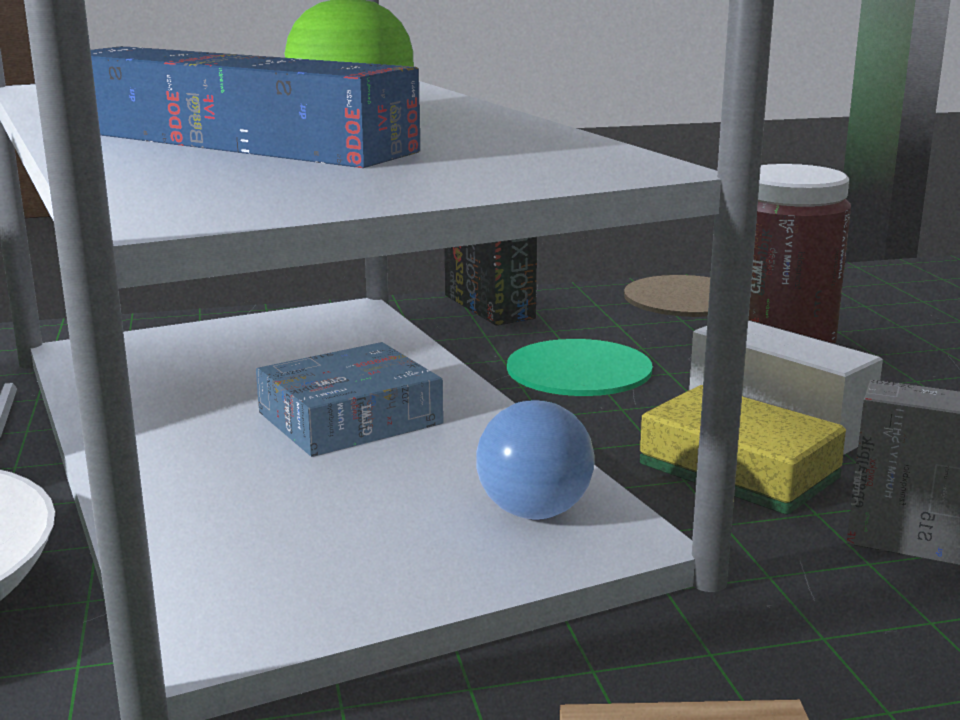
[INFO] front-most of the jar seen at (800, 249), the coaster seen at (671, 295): The jar
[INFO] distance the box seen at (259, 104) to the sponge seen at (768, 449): 12.0 inches
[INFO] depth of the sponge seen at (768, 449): 23.7 inches
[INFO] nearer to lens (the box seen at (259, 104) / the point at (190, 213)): The point at (190, 213)
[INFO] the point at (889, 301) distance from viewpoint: 36.7 inches
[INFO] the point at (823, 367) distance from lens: 25.6 inches
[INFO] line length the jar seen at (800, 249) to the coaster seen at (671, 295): 6.7 inches
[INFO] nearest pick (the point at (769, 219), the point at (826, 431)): The point at (826, 431)
